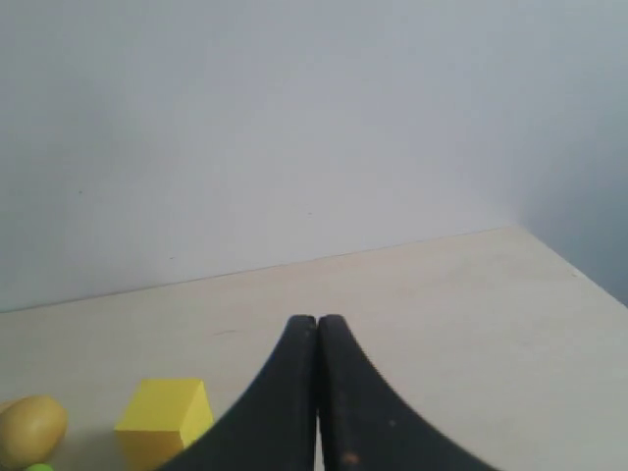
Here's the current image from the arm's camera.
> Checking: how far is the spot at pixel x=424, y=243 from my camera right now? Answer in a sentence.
From the look of it, the spot at pixel x=424, y=243 is 75.9 centimetres from the camera.
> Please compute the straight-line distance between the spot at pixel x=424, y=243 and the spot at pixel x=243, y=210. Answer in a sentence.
The direct distance between the spot at pixel x=424, y=243 and the spot at pixel x=243, y=210 works out to 28.7 centimetres.
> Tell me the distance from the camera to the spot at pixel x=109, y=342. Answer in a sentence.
The depth at the spot at pixel x=109, y=342 is 60.8 centimetres.
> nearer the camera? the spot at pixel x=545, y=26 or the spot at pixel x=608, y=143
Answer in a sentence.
Comparing how far the spot at pixel x=545, y=26 and the spot at pixel x=608, y=143 are from the camera, the nearer is the spot at pixel x=545, y=26.
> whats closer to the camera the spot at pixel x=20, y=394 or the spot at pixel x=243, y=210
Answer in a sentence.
Weighing the spot at pixel x=20, y=394 against the spot at pixel x=243, y=210 for camera distance, the nearer is the spot at pixel x=20, y=394.
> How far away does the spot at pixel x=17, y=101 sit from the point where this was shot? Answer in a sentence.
The spot at pixel x=17, y=101 appears at a camera distance of 58.2 centimetres.
